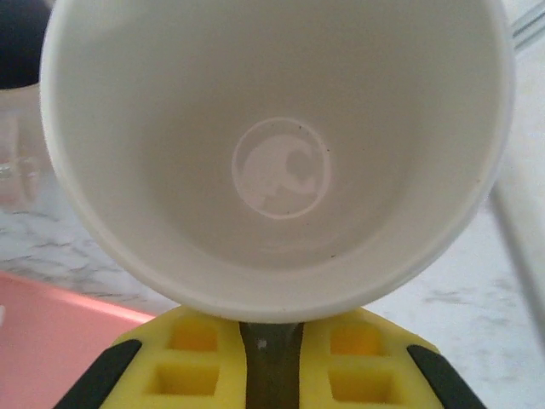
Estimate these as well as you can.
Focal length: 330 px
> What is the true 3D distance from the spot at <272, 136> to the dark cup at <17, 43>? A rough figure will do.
8 in
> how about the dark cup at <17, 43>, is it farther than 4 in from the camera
Yes
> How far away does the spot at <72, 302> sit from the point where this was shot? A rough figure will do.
10 in
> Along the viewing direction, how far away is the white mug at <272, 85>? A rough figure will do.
4 in
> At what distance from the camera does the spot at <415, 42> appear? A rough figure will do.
3 in
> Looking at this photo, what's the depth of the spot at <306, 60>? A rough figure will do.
4 in
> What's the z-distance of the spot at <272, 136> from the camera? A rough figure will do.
5 in
